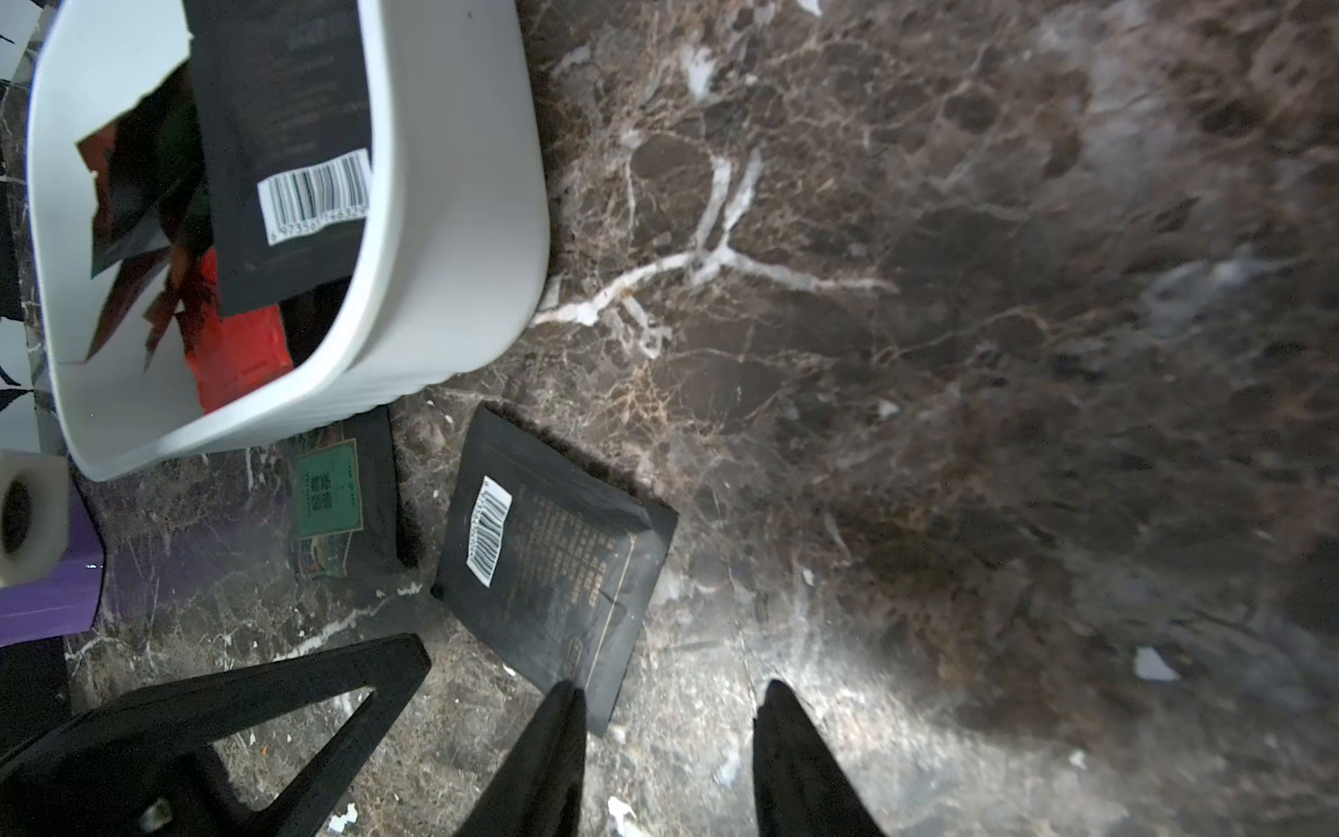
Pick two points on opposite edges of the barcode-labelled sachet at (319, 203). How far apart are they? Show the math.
Real size ≈ 1.6 cm
Endpoints: (308, 166), (326, 225)
Size in the image = √((326 - 308)² + (225 - 166)²) = 62 px
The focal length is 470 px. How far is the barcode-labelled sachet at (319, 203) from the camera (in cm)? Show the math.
Depth = focal length · real size / size in the image = 470 · 1.6 / 62 = 12.1 cm
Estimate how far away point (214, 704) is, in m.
0.118
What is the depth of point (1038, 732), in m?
0.101
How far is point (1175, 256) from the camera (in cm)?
8.8
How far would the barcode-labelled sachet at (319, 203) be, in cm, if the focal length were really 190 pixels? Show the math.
Depth = focal length · real size / size in the image = 190 · 1.6 / 62 = 4.9 cm
